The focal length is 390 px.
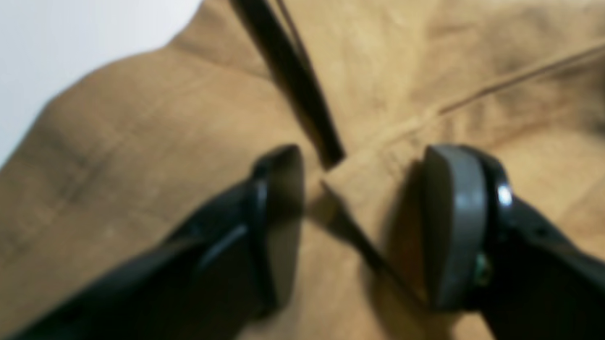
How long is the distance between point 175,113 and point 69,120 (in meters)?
0.032

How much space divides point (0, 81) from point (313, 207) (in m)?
0.109

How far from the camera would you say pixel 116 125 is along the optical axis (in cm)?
13.4

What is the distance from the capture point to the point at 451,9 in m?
0.128

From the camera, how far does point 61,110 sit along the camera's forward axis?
5.38 inches

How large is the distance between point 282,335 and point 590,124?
11.8 centimetres

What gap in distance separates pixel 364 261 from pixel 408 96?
55 mm

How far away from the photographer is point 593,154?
0.379 feet

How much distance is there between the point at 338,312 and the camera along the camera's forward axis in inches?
4.22

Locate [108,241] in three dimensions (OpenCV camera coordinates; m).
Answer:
(-0.053, 0.020, 0.119)

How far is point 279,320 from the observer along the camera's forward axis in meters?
0.108

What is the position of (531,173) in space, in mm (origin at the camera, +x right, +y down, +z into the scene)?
(73, 1, 116)

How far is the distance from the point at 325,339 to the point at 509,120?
0.291ft

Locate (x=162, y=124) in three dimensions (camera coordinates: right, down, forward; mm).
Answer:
(-42, -14, 132)

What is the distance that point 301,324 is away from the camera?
0.351ft

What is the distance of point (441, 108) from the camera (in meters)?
0.122

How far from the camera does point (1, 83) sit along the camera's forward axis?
0.143 m

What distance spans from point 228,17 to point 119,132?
0.051 metres
